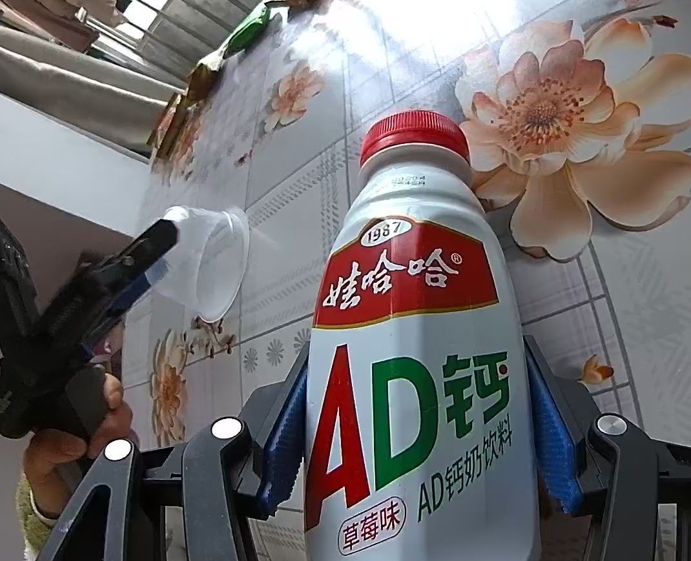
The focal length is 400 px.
1. Find the depth of the spot at (545, 323). Give it in centimeters.
It's about 11.3 cm away.
2. Please determine whether the ribbed red plastic cap at (416, 139) is closer to the camera than the bottle at (420, 410).
No.
3. Give the depth of the spot at (132, 389) relative to the camera. Give it in centimeters.
That's 39.5 cm.
